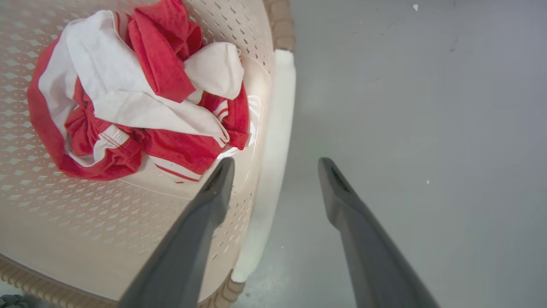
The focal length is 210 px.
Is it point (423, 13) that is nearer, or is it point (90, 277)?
point (90, 277)

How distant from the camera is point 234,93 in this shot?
235 millimetres

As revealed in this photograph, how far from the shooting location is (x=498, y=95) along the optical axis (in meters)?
0.217

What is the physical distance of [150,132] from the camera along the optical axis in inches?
9.77

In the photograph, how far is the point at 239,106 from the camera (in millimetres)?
248

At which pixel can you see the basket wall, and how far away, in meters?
(64, 222), 0.202 meters

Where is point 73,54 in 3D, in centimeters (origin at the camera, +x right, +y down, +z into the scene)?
(-17.9, -8.8, 18.4)

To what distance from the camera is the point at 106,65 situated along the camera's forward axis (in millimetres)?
188

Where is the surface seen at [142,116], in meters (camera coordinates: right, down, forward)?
(-0.129, -0.035, 0.211)

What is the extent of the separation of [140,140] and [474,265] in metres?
0.432

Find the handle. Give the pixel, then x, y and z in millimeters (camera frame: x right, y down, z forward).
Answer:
(280, 106), at (5, -25, 116)

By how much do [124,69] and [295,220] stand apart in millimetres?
243

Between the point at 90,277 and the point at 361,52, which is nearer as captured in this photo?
the point at 90,277

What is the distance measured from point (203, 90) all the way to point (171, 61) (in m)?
0.051

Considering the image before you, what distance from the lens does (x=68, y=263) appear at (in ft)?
0.532

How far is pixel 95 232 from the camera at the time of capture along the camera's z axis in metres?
0.203

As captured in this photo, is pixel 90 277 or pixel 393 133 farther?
pixel 393 133

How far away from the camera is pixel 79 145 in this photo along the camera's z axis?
0.234m

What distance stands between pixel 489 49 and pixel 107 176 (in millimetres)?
461
